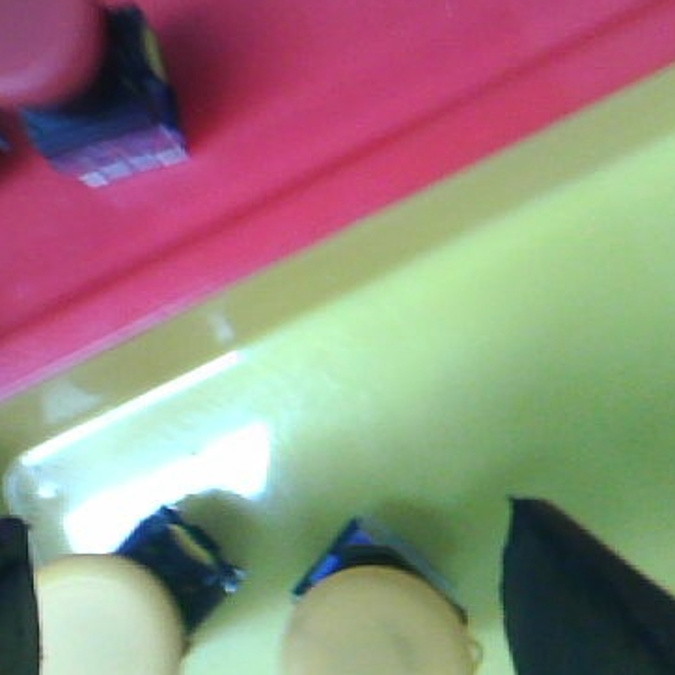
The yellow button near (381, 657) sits 7.6 cm from the gripper's fingertips.
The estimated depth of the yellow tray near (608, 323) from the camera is 25.3 cm.
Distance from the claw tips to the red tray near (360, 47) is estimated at 18.8 cm.
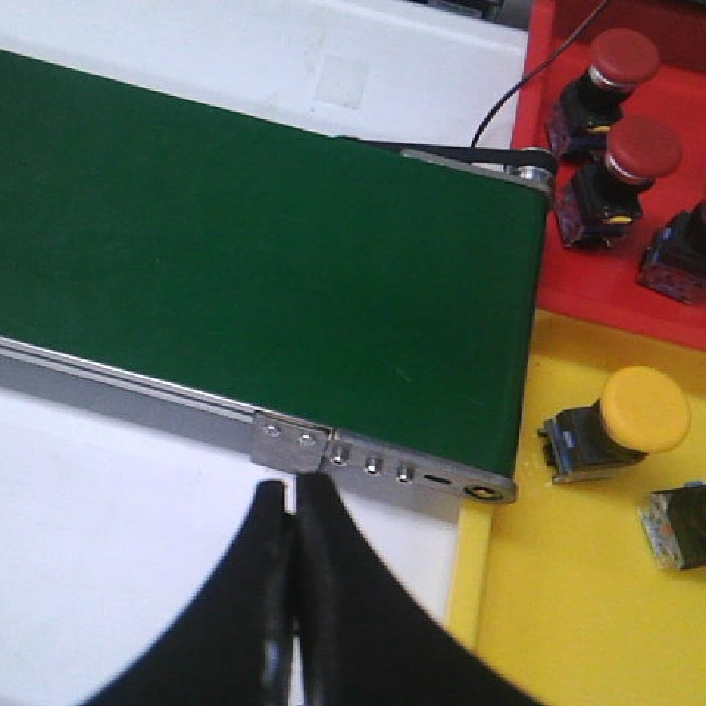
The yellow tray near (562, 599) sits 27.7 cm from the gripper's fingertips.
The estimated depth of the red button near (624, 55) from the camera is 39.5 cm.
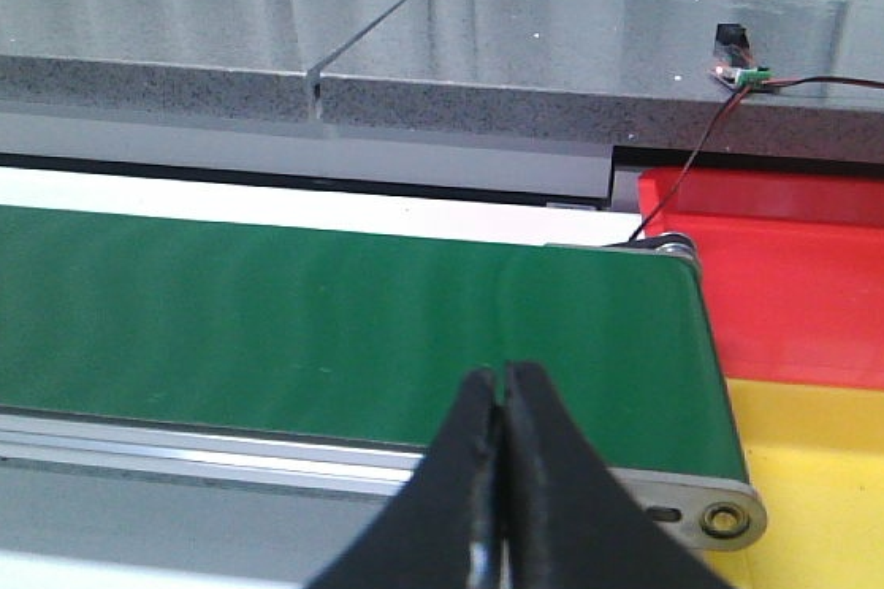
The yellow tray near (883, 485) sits 30.1 cm from the gripper's fingertips.
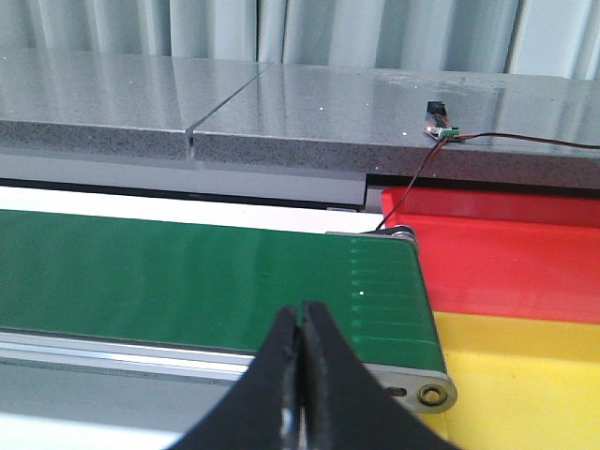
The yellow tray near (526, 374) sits 30.2 cm from the gripper's fingertips.
